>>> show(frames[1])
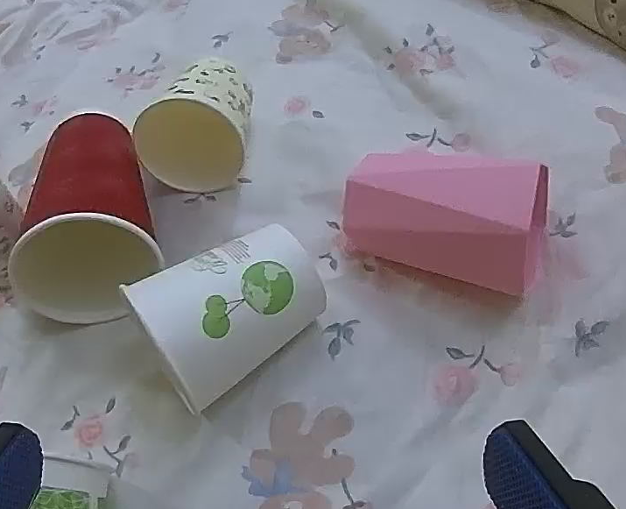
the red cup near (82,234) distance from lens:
25.8 cm
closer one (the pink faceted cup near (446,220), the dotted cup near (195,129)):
The pink faceted cup
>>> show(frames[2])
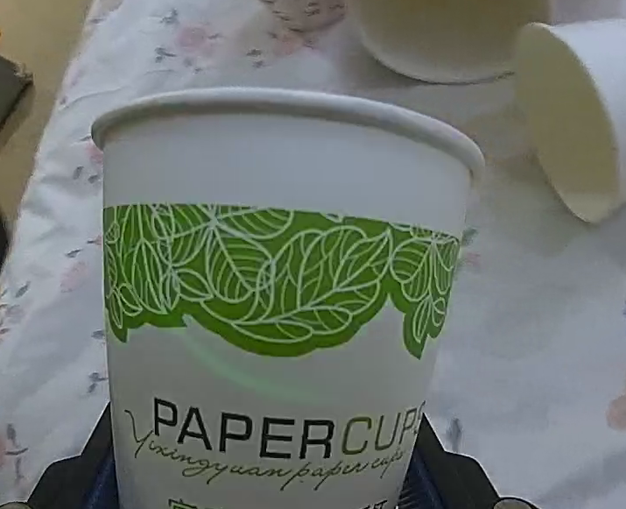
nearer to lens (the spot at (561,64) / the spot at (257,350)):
The spot at (257,350)
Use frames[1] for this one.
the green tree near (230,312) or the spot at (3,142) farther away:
The spot at (3,142)
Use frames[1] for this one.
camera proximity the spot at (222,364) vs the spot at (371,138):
The spot at (222,364)
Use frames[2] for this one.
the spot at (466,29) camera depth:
21.7 cm
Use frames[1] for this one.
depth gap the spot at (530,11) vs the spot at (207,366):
13.1 cm
